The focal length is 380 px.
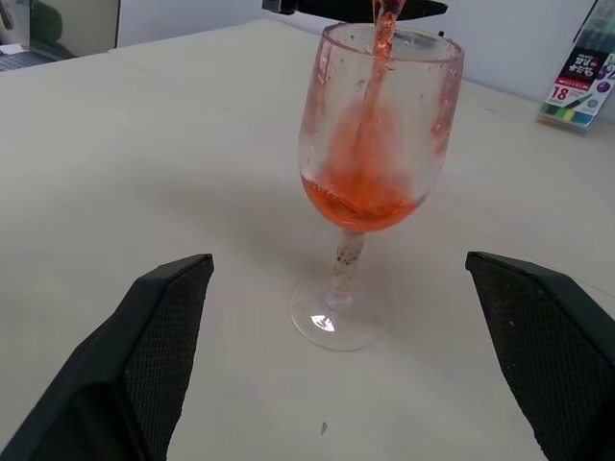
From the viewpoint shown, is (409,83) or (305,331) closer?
(409,83)

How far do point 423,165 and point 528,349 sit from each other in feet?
0.368

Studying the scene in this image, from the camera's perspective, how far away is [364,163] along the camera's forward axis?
0.552 feet

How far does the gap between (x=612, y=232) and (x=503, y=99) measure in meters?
0.342

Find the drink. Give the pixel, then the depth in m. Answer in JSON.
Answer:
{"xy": [362, 192], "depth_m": 0.175}

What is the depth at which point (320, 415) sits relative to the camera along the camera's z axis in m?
0.206

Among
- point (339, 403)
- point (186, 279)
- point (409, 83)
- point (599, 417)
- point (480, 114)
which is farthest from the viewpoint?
point (480, 114)

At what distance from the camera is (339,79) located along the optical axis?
155mm

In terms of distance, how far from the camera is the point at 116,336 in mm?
62

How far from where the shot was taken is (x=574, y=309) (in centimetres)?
6.7

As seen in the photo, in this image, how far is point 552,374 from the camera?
2.72 inches

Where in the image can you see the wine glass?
(370, 172)

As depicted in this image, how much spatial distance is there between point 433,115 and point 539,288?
0.344ft

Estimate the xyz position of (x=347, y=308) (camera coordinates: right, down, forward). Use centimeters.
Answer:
(3.1, 5.4, 26.3)

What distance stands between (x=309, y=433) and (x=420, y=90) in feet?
0.575

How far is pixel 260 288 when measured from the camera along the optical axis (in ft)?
0.893

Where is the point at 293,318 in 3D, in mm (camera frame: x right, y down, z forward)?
(-6, 58, 254)

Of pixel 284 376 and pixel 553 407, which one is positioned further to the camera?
pixel 284 376

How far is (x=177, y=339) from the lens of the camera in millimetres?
76
